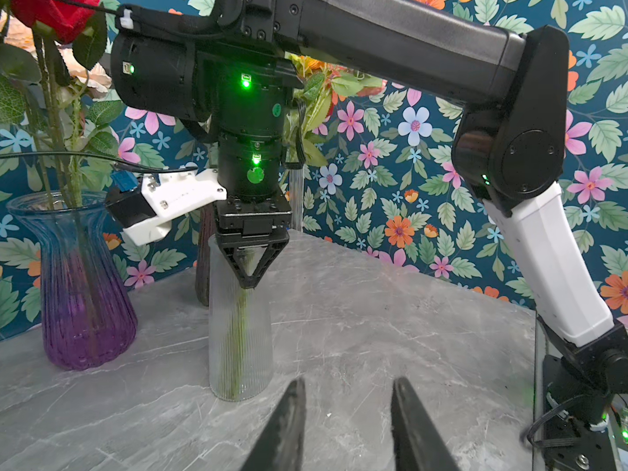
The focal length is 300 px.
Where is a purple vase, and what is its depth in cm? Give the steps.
Location: (88, 314)
Edges: (53, 192), (98, 365)
Apparent size = √((98 − 53)² + (365 − 192)²) = 179 px
Physical size ≈ 23.1 cm
Distance from the camera = focal length × physical size / apparent size = 300 × 23.1 / 179 = 38.7 cm
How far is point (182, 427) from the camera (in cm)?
35.7
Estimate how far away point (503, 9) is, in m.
0.605
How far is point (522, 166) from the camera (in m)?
0.236
